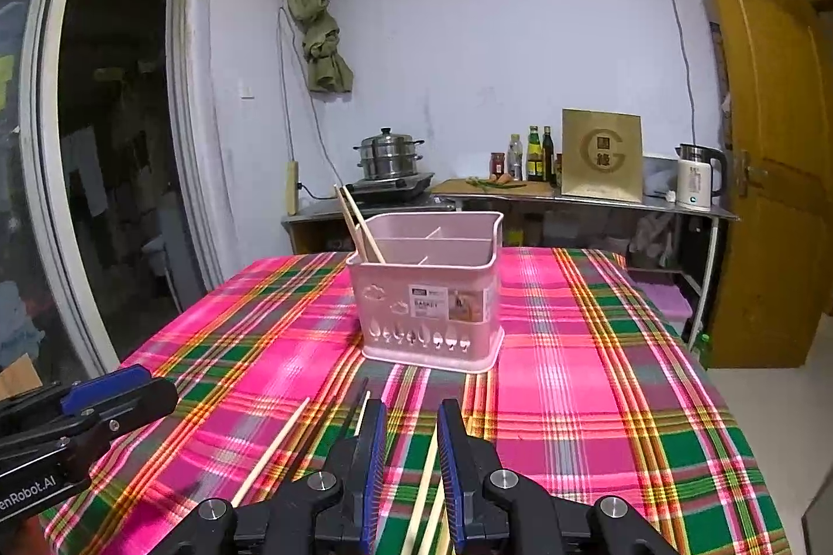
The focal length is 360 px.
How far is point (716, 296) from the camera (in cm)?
106.5
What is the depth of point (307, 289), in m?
0.60
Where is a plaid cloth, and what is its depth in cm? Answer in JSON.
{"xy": [594, 402], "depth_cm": 28.6}
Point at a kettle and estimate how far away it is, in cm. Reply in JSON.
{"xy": [695, 172], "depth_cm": 86.9}
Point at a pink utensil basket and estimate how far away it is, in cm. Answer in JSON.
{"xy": [429, 304], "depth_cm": 33.6}
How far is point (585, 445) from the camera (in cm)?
24.7
